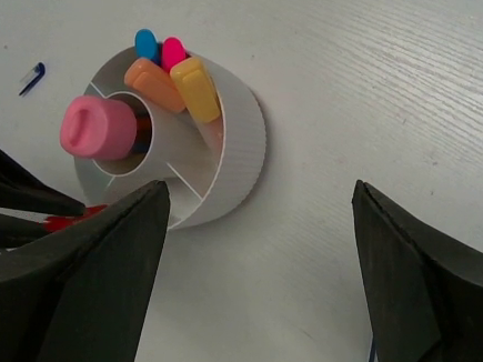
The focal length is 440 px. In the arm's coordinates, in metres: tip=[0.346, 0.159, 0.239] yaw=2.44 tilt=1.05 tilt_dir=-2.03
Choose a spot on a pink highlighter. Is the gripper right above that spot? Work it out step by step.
Pink highlighter: pixel (97, 126)
Where the gripper would land: (379, 193)
Gap right in the picture ≈ -0.150 m
Gap up in the picture ≈ 0.042 m
Picture right, in the arm's axes = (cos(yaw), sin(yaw)) = (cos(2.44), sin(2.44)) = (-0.764, 0.645)
Picture up, in the arm's axes = (-sin(yaw), cos(yaw)) = (-0.645, -0.764)
Move = gap right · picture right + gap up · picture up = -0.150 · (-0.764, 0.645) + 0.042 · (-0.645, -0.764) = (0.088, -0.129) m
New position = tip + move = (0.346, 0.159) + (0.088, -0.129) = (0.434, 0.030) m
Length of the move = √(0.088² + (-0.129)²) = 0.156 m
Lined up (within 0.02 m)? 0.156 ≥ 0.02, so no
